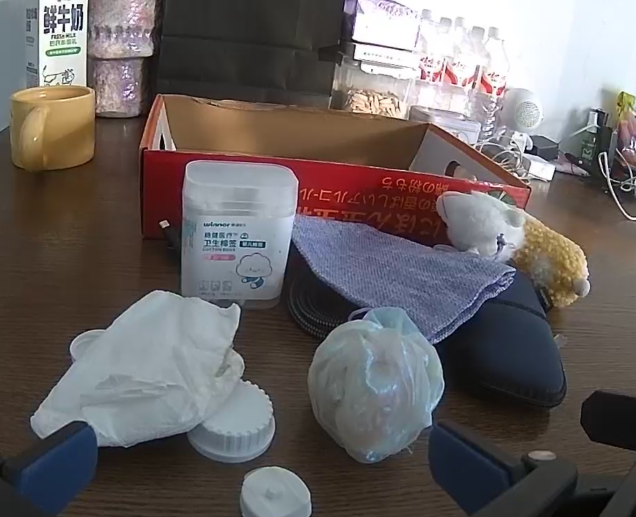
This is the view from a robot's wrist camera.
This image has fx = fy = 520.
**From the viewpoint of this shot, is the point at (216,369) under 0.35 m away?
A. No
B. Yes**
B.

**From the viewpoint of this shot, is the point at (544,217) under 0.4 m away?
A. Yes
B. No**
B.

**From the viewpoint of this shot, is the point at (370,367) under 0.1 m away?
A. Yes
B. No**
B.

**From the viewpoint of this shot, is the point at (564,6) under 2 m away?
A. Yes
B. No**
A.

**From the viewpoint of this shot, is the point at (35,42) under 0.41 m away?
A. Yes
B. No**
B.

